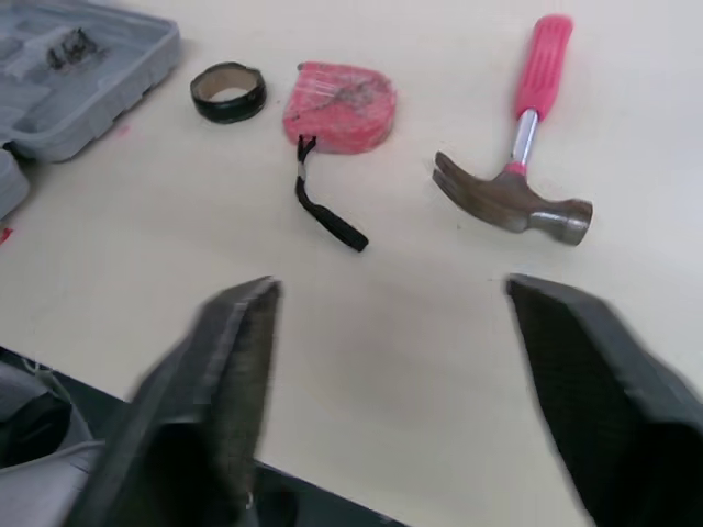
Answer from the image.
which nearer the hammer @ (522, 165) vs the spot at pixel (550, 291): the spot at pixel (550, 291)
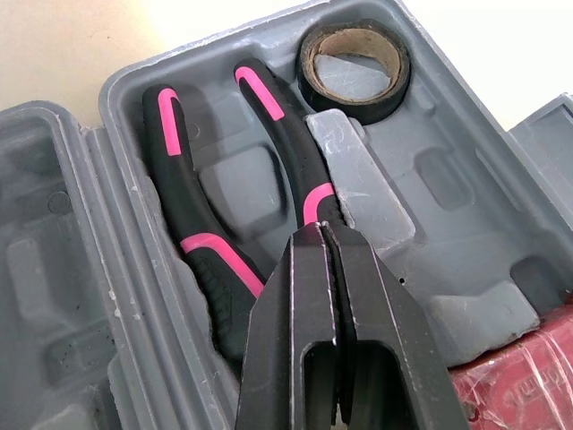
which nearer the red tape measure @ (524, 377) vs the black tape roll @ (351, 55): the red tape measure
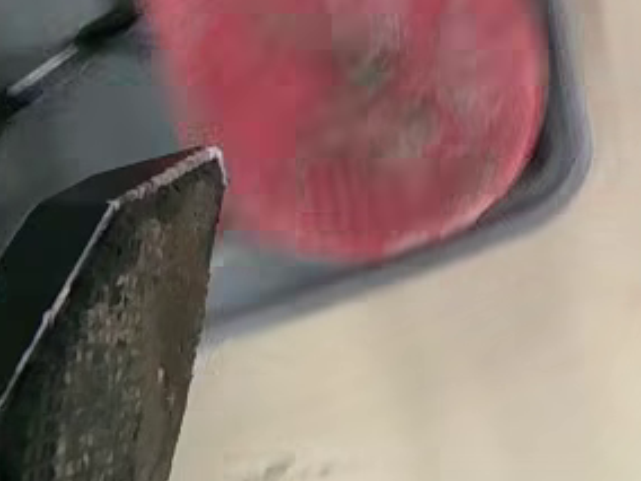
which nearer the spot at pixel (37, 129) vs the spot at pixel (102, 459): the spot at pixel (102, 459)
